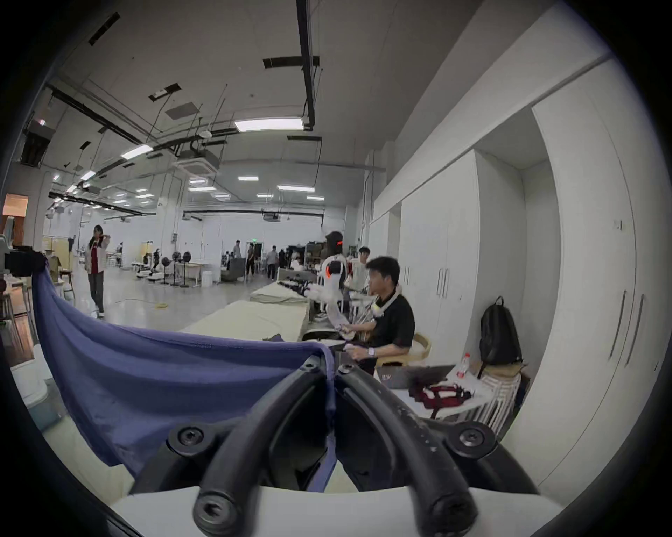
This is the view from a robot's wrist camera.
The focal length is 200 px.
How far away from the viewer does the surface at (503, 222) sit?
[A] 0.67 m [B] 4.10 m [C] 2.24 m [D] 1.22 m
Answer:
[D]
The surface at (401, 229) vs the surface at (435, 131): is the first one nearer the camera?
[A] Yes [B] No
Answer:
[B]
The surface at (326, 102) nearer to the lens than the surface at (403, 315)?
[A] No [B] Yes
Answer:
[A]
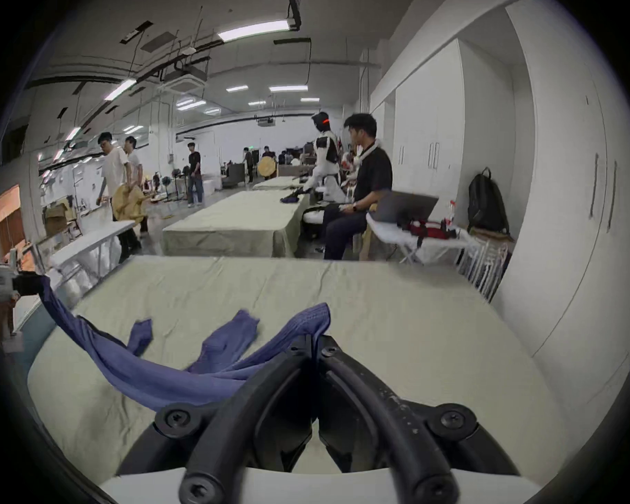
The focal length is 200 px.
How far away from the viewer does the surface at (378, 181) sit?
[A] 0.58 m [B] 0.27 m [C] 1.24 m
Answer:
[C]
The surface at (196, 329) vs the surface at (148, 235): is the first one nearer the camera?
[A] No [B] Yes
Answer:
[B]
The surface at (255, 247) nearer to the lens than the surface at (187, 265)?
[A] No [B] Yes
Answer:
[A]
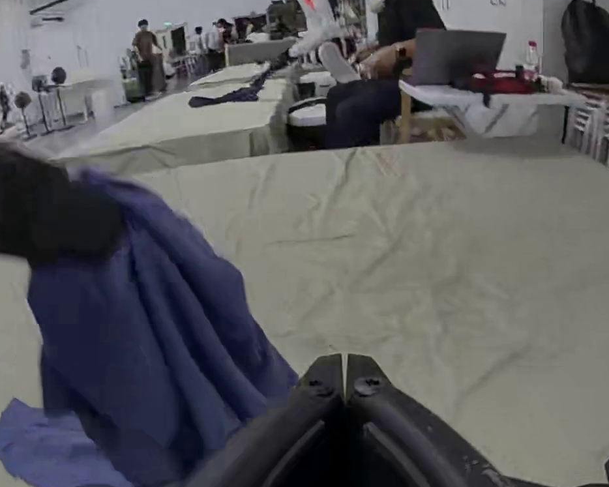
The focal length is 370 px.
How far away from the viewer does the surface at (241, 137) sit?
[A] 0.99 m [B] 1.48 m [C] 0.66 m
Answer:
[B]
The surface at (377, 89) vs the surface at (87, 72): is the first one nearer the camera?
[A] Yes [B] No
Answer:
[A]
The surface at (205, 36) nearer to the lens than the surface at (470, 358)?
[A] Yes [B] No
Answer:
[B]
